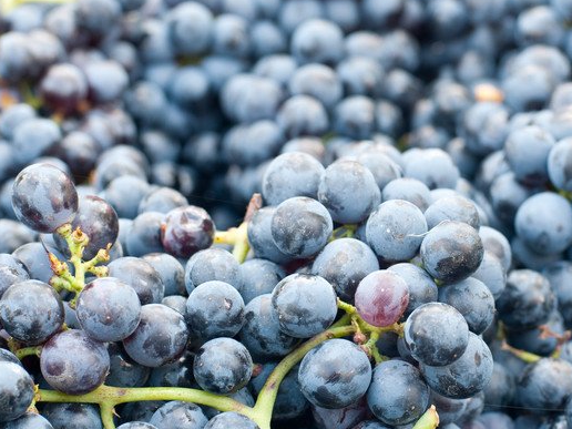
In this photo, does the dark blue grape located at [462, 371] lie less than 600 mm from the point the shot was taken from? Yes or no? Yes.
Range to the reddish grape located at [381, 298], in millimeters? Approximately 290 mm.
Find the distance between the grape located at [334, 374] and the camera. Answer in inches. It's 11.3 in away.
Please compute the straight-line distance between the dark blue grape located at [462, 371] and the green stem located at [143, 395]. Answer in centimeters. It's about 6.5 cm.
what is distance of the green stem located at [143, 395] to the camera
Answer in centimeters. The green stem located at [143, 395] sits about 28.9 cm away.
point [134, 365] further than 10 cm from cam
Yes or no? Yes.
